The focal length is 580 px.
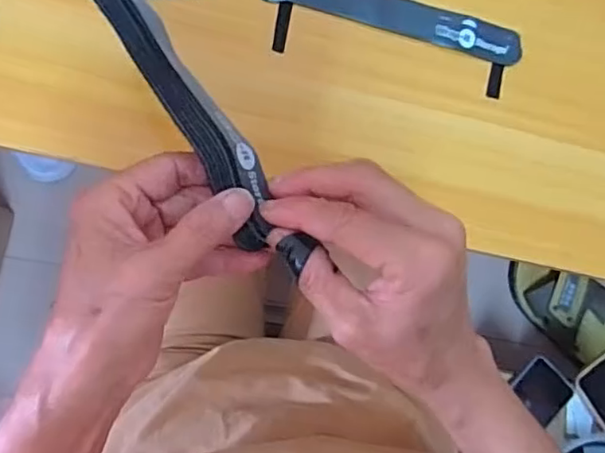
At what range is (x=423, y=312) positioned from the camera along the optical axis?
0.792ft

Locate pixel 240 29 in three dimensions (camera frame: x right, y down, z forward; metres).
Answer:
(-0.043, -0.137, 0.420)

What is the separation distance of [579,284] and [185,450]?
2.411ft

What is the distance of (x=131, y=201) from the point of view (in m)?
0.262

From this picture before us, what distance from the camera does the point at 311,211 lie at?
0.825ft

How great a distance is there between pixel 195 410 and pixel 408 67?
0.284 meters

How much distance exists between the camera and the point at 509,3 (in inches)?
17.42

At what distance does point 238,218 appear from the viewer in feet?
0.864

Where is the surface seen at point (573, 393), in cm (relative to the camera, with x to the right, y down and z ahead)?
(36.1, 22.3, 75.5)

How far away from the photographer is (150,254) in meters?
0.242

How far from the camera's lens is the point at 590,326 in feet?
3.083

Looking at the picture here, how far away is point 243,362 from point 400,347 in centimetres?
19.3

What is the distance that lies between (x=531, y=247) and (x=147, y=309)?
323 millimetres

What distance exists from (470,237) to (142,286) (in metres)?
0.295

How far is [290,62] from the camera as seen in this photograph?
425 mm

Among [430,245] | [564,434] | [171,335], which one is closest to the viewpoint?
[430,245]

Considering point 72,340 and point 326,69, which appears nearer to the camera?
point 72,340

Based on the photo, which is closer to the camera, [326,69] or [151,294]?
[151,294]

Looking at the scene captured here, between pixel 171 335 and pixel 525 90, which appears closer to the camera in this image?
pixel 525 90

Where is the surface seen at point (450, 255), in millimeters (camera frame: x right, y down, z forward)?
(61, 12, 238)

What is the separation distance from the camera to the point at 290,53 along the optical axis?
16.66 inches

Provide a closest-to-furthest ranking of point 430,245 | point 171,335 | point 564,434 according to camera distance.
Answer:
point 430,245 → point 171,335 → point 564,434

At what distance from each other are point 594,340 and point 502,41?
2.260 feet
